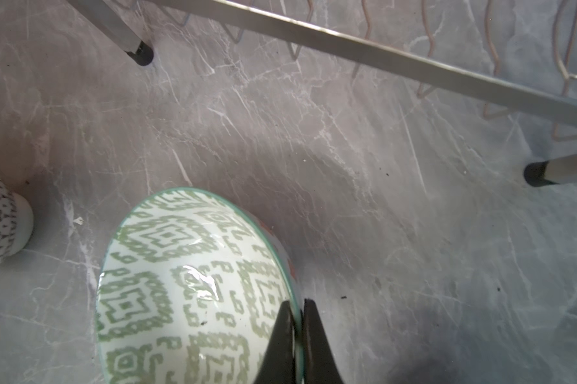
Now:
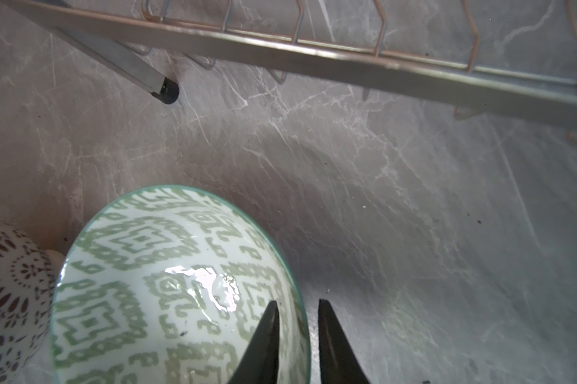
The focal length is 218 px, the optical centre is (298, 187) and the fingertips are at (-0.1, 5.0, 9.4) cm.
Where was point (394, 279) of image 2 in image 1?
[324, 217]
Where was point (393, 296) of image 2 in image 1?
[322, 231]
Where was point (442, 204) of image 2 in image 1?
[362, 160]
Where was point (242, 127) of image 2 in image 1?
[208, 91]
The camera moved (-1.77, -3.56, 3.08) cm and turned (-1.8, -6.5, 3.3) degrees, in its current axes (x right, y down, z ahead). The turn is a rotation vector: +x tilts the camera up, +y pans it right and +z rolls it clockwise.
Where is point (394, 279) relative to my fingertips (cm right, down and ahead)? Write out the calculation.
Same point in image 1: (324, 217)
Lens distortion: small
Corrected for the turn = (324, 217) rotated by (1.8, 6.5, -3.3) degrees = (351, 208)
Shift in y = 208 - 279 = -71 px
Pixels from centre = 208 - 187 = 21 px
Depth = (focal length * move down - pixels from centre * move ahead) / shift = (218 * (-3.56) - 21 * 3.08) / (-71) = (-776.08 - 64.68) / (-71) = -840.76 / (-71) = 11.8 cm
Right of the camera ~ 5.2 cm
Down from the camera ~ 4.7 cm
Offset = (right, down, depth) - fingertips = (5.2, 4.7, 11.8) - (-0.1, 5.0, 9.4) = (5.3, -0.3, 2.4) cm
If I closed now, would that point be between the fingertips? no
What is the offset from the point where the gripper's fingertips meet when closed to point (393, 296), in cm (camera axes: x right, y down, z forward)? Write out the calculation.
Same point in image 1: (322, 231)
Lens distortion: small
Corrected for the turn = (322, 231) rotated by (1.8, 6.5, -3.3) degrees = (350, 223)
Shift in y = 223 - 296 = -73 px
Pixels from centre = 223 - 187 = 36 px
Depth = (focal length * move down - pixels from centre * move ahead) / shift = (218 * (-3.56) - 36 * 3.08) / (-73) = (-776.08 - 110.88) / (-73) = -886.96 / (-73) = 12.2 cm
Right of the camera ~ 5.3 cm
Down from the camera ~ 5.7 cm
Offset = (right, down, depth) - fingertips = (5.3, 5.7, 12.2) - (-0.1, 5.0, 9.4) = (5.4, 0.7, 2.8) cm
If I closed now, would that point be between the fingertips? no
